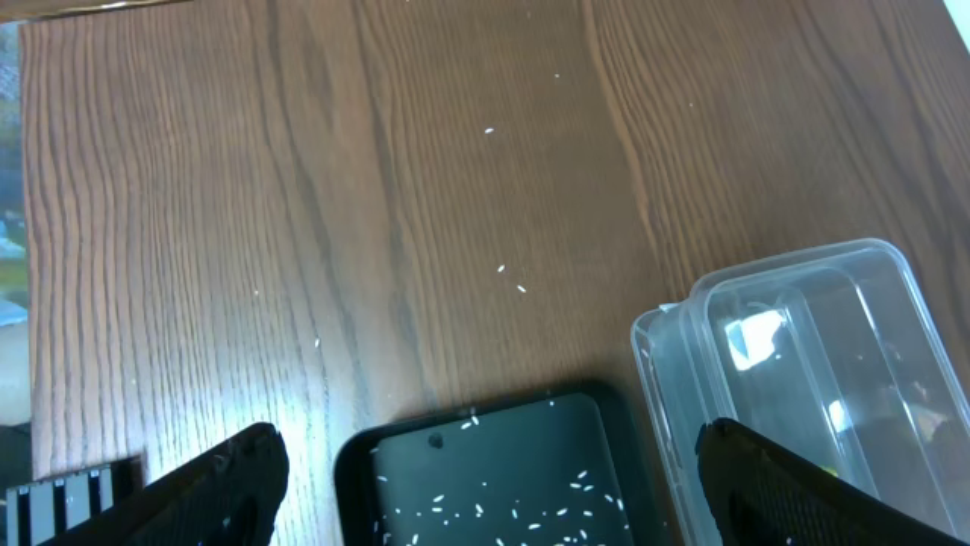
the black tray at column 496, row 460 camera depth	33.1 centimeters
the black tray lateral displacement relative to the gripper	Right by 0.5 centimeters
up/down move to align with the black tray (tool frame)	Down by 18.6 centimeters
